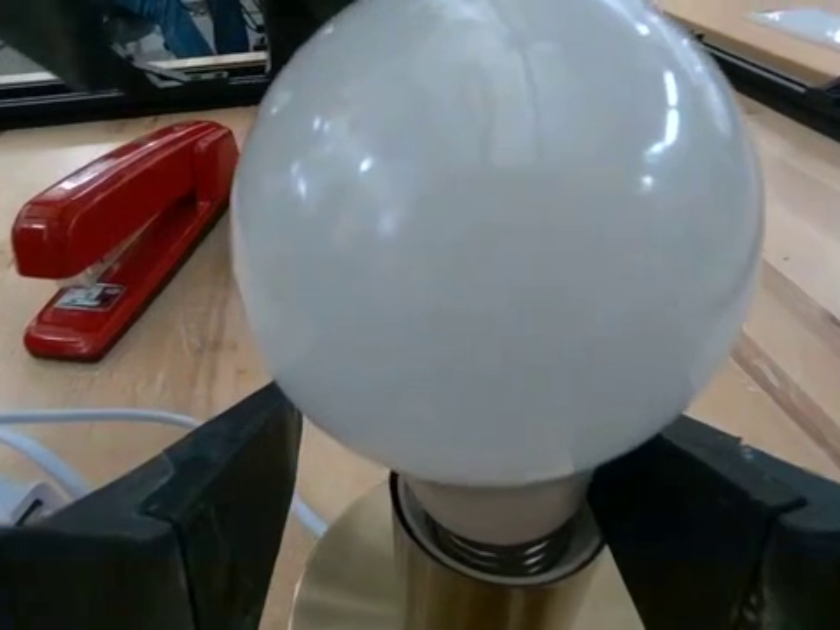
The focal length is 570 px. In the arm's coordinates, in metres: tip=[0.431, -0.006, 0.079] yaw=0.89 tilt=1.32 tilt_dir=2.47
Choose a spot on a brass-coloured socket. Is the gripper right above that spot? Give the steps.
Brass-coloured socket: at (426, 587)
Spot straight below the gripper: below the picture
Gap right in the picture ≈ -0.003 m
Gap up in the picture ≈ -0.026 m (measured in the arm's xy plane; from this camera angle, the point appears above the landing spot)
Picture right, in the arm's axes = (cos(yaw), sin(yaw)) = (cos(0.89), sin(0.89)) = (0.629, 0.777)
Picture up, in the arm's axes = (-sin(yaw), cos(yaw)) = (-0.777, 0.629)
Move = gap right × picture right + gap up × picture up = -0.003 × (0.629, 0.777) + (-0.026) × (-0.777, 0.629) = (0.018, -0.019) m
Goal = tip + move = (0.431, -0.006) + (0.018, -0.019) = (0.449, -0.025) m
Length of the move = √(0.018² + (-0.019)²) = 0.026 m
Lined up (within 0.02 m)? 0.026 ≥ 0.02, so no
